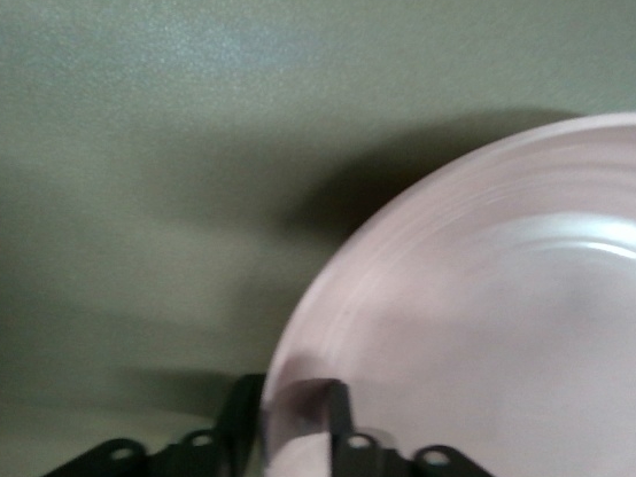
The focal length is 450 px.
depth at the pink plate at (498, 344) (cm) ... 14.8
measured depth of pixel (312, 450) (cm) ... 14.9
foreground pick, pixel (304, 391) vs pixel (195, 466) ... pixel (195, 466)
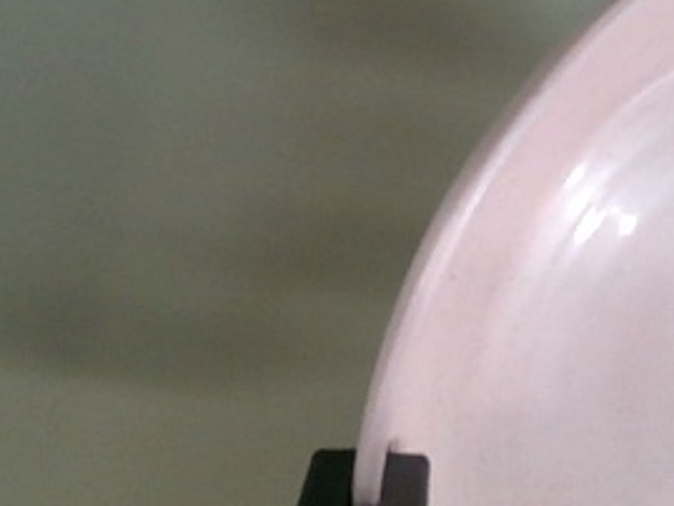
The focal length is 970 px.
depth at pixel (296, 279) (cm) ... 38.2
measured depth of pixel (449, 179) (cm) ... 37.4
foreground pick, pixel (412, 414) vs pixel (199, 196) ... pixel (412, 414)
